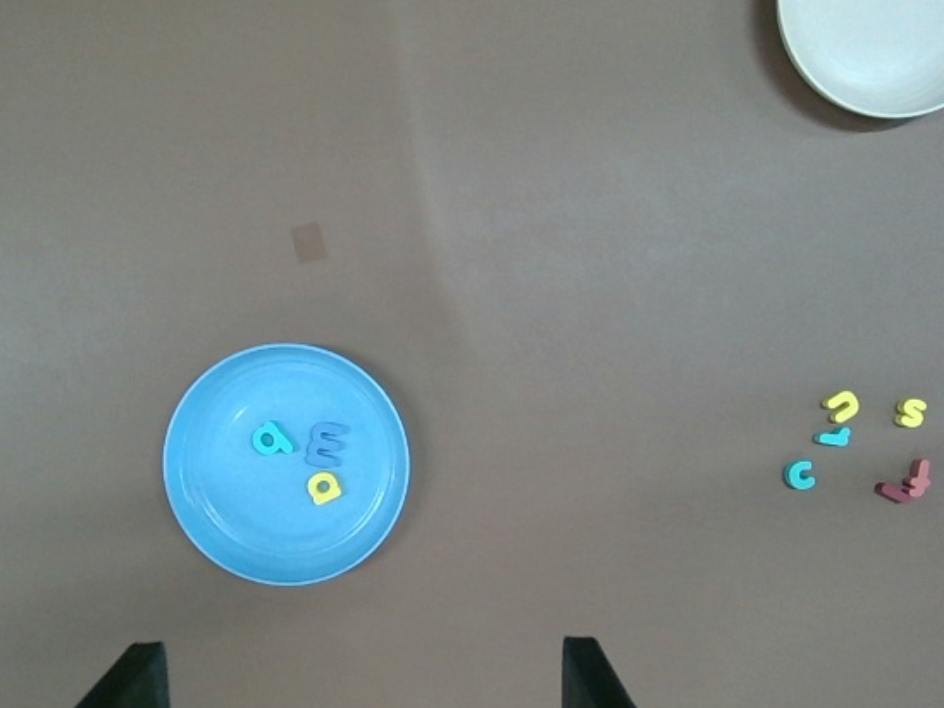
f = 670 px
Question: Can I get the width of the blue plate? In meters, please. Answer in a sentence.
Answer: From the image, the width of the blue plate is estimated at 0.197 m.

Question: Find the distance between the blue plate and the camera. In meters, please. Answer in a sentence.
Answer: From where the picture was taken, the blue plate is about 0.554 m away.

